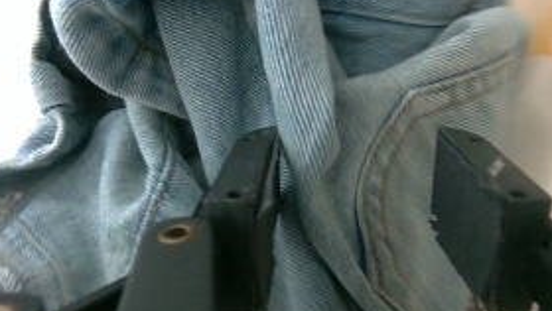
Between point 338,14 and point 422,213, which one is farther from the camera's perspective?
point 338,14

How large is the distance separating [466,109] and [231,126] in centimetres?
6.9

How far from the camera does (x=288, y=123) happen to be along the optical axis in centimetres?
9.5

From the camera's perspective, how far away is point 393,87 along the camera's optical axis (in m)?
0.112

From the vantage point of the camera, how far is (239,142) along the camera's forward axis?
9.7 cm

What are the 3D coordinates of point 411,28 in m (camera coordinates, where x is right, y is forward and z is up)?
(0.049, 0.148, 0.046)

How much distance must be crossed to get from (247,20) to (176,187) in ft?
0.176

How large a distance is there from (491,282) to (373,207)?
0.123 ft

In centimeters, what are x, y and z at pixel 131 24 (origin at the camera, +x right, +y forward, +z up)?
(-3.7, 11.2, 3.4)

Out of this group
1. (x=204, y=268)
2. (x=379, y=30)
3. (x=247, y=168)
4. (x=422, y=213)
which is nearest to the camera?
(x=204, y=268)

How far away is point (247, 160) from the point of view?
0.088 m

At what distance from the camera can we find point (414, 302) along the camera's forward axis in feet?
0.346

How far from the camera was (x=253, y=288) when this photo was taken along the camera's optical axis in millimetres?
76

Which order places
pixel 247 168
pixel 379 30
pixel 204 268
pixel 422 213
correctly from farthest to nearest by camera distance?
pixel 379 30, pixel 422 213, pixel 247 168, pixel 204 268

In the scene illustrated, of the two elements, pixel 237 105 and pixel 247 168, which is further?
pixel 237 105

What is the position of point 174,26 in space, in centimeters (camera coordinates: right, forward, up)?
(-2.5, 10.8, 3.2)

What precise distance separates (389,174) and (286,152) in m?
0.030

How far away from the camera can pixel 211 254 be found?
6.6 cm

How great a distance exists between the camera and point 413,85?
0.372 ft

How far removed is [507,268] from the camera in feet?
0.231

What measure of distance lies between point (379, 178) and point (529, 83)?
0.100m
